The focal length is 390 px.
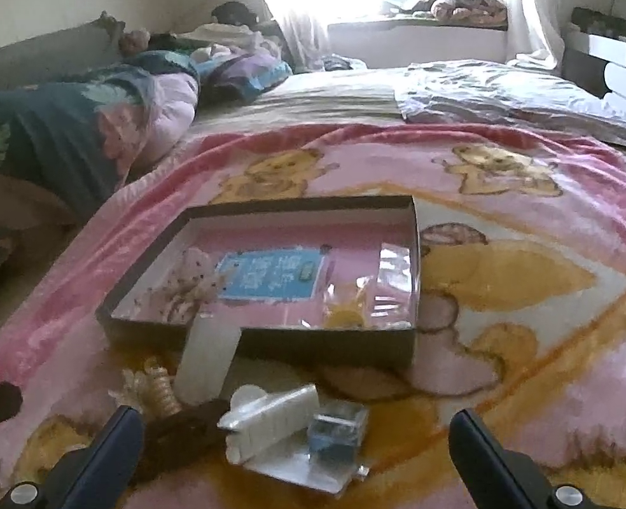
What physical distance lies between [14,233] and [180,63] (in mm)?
828

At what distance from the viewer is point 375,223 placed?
466 millimetres

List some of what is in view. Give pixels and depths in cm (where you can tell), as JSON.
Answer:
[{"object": "blue card", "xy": [271, 272], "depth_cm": 41.2}, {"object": "white clip", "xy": [208, 362], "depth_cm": 28.1}, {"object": "clear bag", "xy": [351, 306]}, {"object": "brown clip", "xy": [179, 434], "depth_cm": 23.4}, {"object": "pink blanket", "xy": [618, 396], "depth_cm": 21.8}, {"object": "rumpled floral quilt", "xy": [44, 141], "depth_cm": 50.3}]

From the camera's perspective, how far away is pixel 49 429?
262 millimetres

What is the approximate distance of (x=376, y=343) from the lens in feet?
0.915

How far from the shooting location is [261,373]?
302 mm

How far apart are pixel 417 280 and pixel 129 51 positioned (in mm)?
2166

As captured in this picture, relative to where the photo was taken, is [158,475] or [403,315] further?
[403,315]

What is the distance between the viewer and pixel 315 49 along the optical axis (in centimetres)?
249.8

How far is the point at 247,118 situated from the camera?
3.619ft

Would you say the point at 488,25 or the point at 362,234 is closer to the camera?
the point at 362,234

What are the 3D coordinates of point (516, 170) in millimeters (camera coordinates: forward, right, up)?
(557, 325, 142)

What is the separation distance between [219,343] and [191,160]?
1.781ft

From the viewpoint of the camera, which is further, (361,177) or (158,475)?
(361,177)

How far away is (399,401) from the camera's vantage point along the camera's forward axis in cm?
26.1

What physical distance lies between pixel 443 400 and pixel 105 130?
0.666 metres

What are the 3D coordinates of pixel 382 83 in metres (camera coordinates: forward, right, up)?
(1.270, 0.245, 0.605)

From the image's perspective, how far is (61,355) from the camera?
1.154ft
